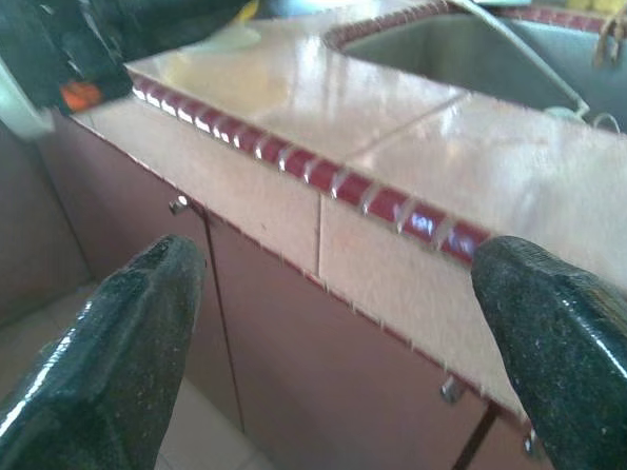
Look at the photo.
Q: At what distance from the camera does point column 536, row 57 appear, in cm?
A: 54.6 cm
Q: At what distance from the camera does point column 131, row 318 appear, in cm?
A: 6.4 cm
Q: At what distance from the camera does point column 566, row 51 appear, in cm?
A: 53.1 cm
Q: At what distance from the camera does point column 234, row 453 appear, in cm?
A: 86.0 cm
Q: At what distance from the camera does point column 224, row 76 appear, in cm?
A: 32.9 cm
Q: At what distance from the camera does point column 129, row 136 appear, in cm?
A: 39.6 cm
